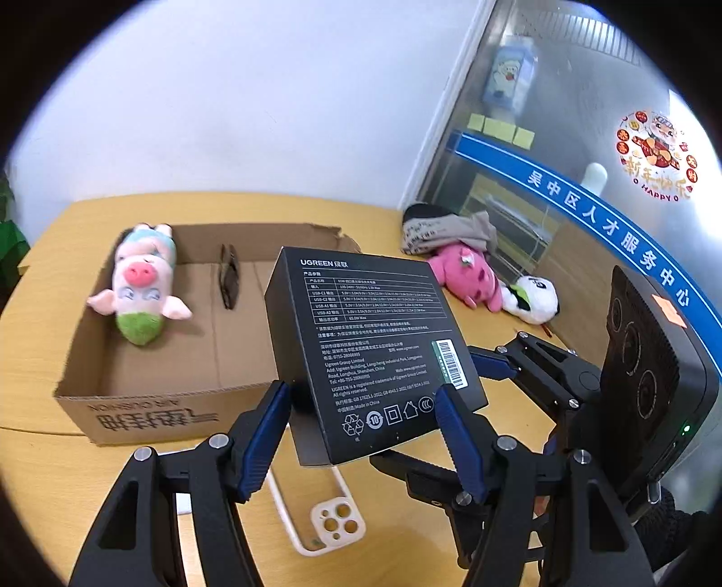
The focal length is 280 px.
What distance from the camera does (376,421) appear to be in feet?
0.358

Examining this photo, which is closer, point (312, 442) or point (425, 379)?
point (312, 442)

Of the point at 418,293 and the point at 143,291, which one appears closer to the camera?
the point at 418,293

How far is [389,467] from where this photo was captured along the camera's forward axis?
0.384 ft

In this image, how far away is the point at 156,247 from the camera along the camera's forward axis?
302 mm

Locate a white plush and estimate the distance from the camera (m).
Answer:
(532,298), 0.655 m

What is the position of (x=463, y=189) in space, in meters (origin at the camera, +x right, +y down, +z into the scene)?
(0.422, -0.507, 1.018)

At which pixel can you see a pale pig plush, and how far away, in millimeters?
(135, 284), 247 millimeters

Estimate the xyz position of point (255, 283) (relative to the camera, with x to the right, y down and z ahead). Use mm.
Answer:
(-187, -50, 459)

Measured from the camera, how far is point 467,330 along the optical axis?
571 millimetres

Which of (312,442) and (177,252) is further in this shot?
(177,252)

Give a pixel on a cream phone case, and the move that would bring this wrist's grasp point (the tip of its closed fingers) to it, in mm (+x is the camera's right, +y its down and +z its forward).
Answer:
(334, 519), offset (-27, 167, 84)

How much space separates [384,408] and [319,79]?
0.957m

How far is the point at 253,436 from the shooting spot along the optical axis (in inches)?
3.13

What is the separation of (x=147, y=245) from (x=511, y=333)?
29.96 inches

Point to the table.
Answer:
(54,474)

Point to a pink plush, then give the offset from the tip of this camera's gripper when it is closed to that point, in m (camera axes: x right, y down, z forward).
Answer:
[469, 275], offset (0.253, -0.121, 0.484)

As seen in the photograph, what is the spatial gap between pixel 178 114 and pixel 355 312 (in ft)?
2.929

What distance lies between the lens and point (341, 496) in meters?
0.244

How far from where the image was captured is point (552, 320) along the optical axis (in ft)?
2.463

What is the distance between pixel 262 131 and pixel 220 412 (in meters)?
0.841

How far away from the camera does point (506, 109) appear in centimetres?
74.9

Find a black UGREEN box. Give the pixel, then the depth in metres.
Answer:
(374, 343), 0.127 metres
